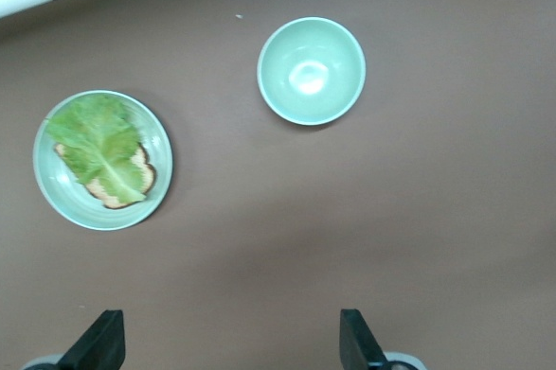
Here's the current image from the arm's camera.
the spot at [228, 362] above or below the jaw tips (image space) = Below
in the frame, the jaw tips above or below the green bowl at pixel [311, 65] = Below
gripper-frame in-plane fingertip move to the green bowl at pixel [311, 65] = Right: 86 mm, then up: 188 mm
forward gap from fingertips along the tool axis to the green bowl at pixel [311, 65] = 358 mm
